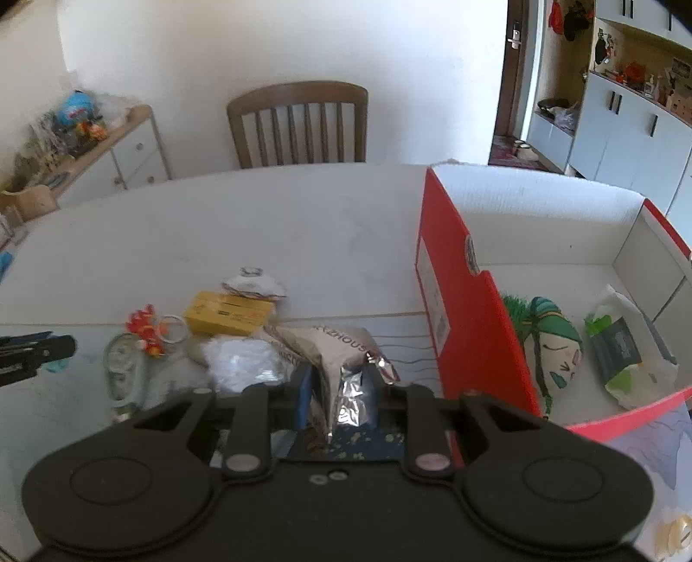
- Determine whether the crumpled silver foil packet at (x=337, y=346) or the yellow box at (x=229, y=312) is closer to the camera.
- the crumpled silver foil packet
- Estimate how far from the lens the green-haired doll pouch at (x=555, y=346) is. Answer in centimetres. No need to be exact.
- roughly 18 centimetres
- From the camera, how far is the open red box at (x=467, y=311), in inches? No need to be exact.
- roughly 7 inches
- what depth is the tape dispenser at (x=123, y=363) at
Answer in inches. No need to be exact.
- roughly 9 inches
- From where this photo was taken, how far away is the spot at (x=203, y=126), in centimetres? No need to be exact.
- roughly 97 centimetres
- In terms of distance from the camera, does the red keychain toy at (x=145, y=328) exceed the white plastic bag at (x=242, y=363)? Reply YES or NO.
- YES
